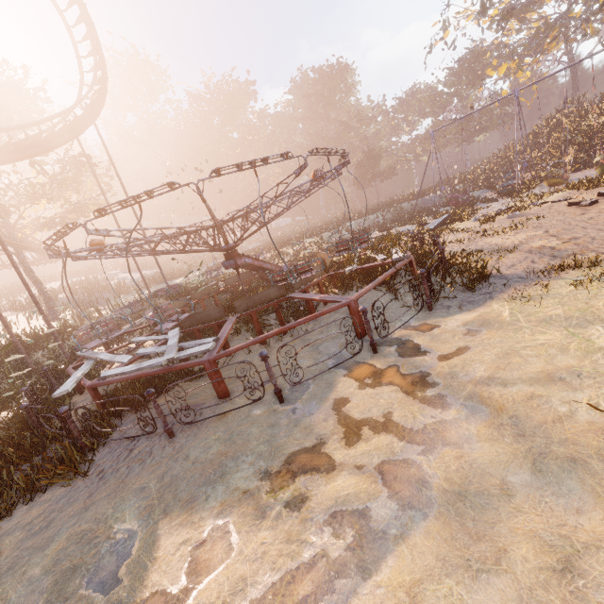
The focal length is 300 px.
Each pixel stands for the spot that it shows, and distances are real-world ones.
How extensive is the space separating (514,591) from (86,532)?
15.0ft

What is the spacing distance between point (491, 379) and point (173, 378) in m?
7.40

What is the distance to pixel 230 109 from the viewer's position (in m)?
66.0

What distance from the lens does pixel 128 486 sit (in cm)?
439

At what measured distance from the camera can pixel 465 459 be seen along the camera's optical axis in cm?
312

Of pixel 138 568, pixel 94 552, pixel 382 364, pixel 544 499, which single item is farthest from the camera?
pixel 382 364

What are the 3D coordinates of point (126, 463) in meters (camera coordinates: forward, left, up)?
(4.93, 2.86, -2.64)

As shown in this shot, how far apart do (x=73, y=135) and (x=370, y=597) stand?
75.7ft

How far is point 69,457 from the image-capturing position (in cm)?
560

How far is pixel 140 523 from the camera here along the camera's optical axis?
368 centimetres

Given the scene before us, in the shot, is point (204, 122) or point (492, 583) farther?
point (204, 122)

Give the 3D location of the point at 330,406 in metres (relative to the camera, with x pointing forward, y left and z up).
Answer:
(4.71, -0.45, -1.63)

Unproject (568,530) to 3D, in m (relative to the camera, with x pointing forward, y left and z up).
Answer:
(2.24, -1.98, -1.70)

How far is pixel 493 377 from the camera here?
4.01 meters

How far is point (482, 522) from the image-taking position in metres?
2.49

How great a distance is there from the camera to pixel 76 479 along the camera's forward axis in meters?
4.76

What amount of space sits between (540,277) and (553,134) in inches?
1198

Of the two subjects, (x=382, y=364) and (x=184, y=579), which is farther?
(x=382, y=364)

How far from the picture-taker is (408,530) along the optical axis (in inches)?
103

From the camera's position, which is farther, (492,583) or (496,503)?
(496,503)

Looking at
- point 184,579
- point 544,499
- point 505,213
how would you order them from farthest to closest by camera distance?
1. point 505,213
2. point 184,579
3. point 544,499

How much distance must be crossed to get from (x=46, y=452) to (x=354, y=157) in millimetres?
74268

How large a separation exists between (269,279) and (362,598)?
1225cm
